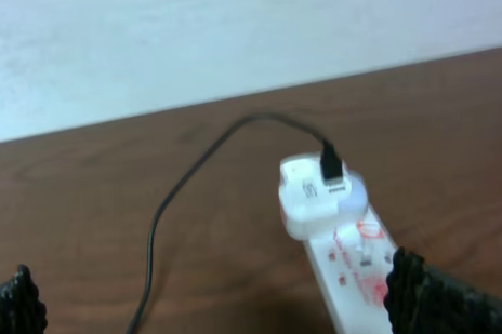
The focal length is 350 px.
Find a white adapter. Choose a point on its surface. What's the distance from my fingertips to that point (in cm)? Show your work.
Where the fingertips would meet: at (203, 300), depth ≈ 9.5 cm
White adapter: at (329, 215), depth ≈ 27.6 cm
Forward = object depth - fingertip depth = 27.6 - 9.5 = 18.1 cm
Right of the fingertips ≈ 9.8 cm
Down from the fingertips ≈ 0.0 cm
Straight-line distance = √(forward² + right² + down²) = √(18.1² + 9.8² + 0.0²) = 20.6 cm
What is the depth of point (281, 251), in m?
0.32
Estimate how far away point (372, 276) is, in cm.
25.3
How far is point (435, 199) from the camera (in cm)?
33.2
